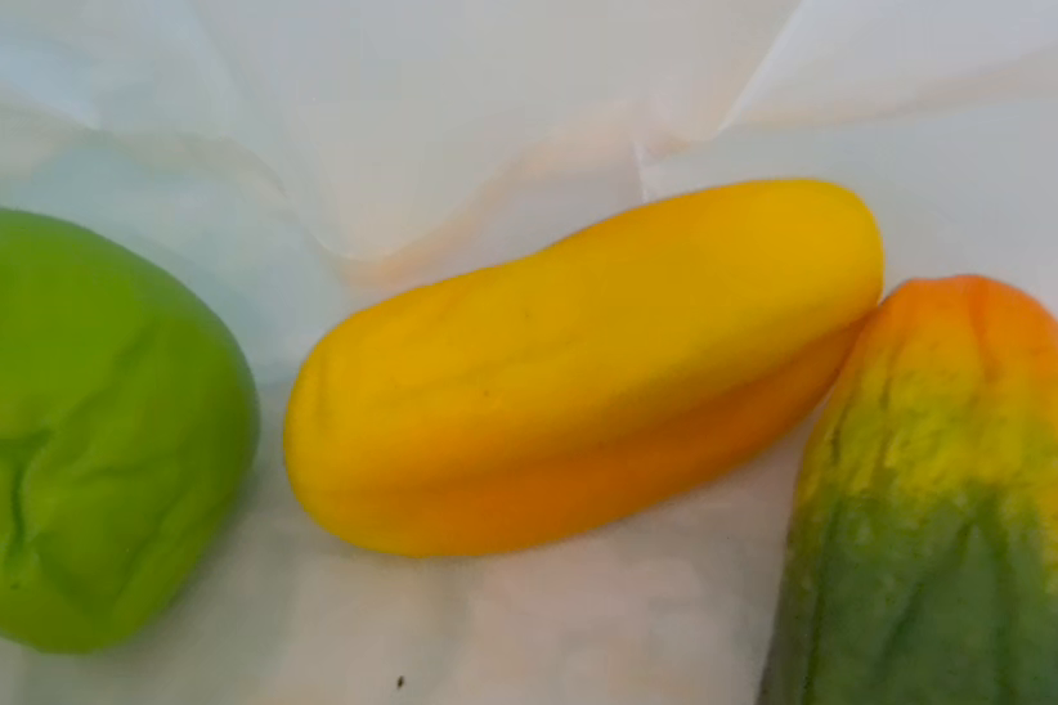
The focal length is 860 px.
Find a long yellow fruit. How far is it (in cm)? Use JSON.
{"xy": [574, 382], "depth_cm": 15.5}
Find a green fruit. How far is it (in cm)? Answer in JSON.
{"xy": [34, 441], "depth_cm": 14.8}
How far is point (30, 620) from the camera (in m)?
0.15
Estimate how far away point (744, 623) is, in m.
0.17
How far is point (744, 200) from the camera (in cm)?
16.7
